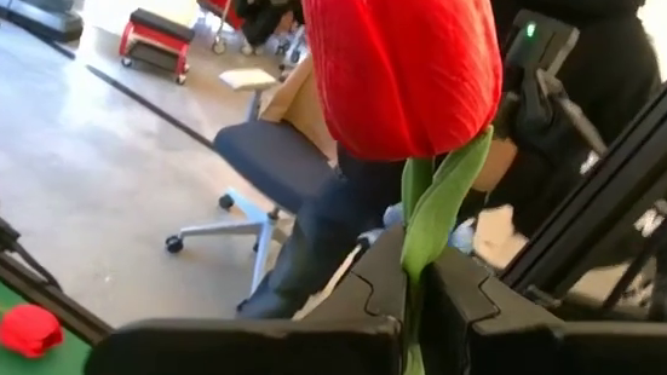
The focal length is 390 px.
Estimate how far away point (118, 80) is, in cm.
249.0
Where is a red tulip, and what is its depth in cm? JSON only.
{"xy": [401, 32], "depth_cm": 7.2}
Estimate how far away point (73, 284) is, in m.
1.235
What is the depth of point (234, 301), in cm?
149.2
